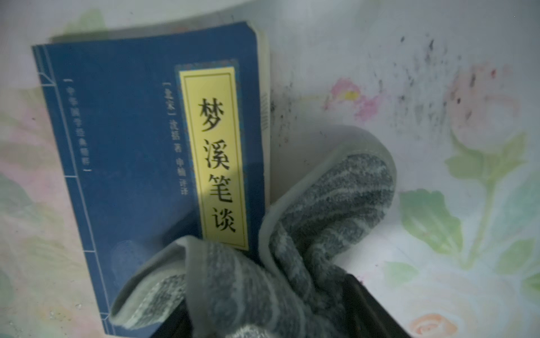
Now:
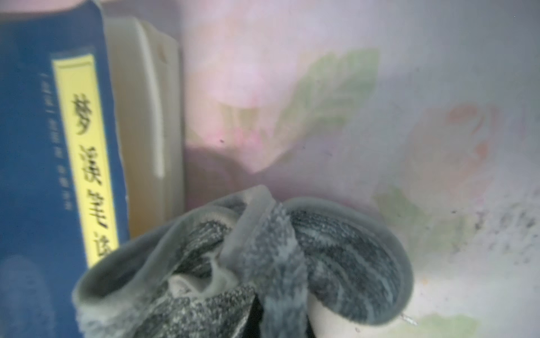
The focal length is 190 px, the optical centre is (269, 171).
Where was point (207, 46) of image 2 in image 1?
out of view
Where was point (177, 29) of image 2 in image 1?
out of view
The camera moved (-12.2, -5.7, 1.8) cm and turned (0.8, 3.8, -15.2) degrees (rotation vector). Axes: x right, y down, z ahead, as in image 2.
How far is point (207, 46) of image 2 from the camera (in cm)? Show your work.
Match in image 1: out of view, so can't triangulate
Estimated depth ≈ 8.7 cm
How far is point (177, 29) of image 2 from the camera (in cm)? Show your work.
Match in image 1: out of view, so can't triangulate
Estimated depth ≈ 8.7 cm
